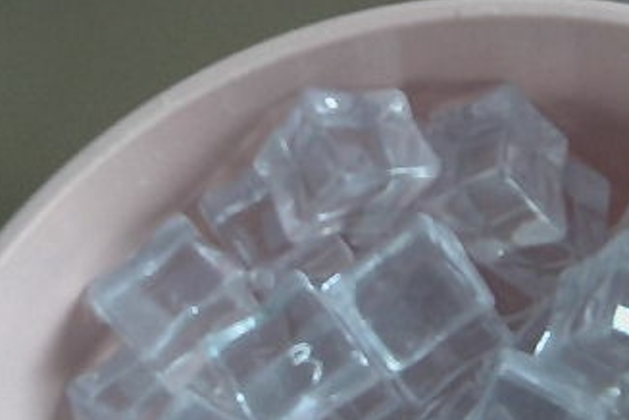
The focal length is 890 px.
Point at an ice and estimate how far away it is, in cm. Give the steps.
Location: (351, 158)
Opposite edges: (273, 200), (414, 125)
Apparent size = sqrt((414 - 273)^2 + (200 - 125)^2) = 160 px
Real size ≈ 2.9 cm
Depth = focal length * real size / apparent size = 890 * 2.9 / 160 = 16.1 cm
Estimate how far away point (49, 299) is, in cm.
15.5
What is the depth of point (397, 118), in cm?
16.2
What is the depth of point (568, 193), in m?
0.171
